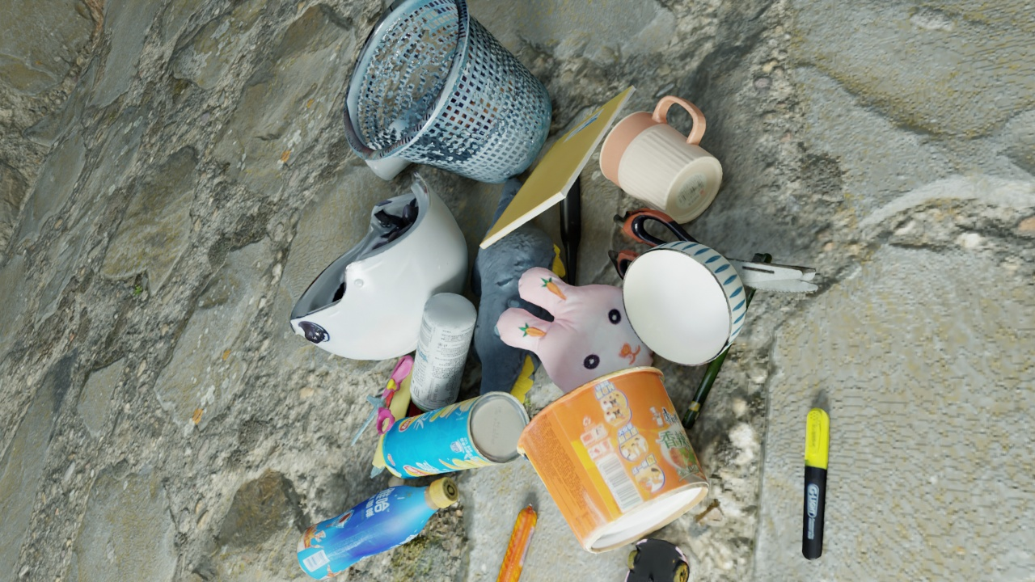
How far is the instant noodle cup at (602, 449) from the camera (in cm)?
65.9
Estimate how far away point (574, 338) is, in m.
0.724
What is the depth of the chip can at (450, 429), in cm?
78.0
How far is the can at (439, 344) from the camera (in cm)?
84.0
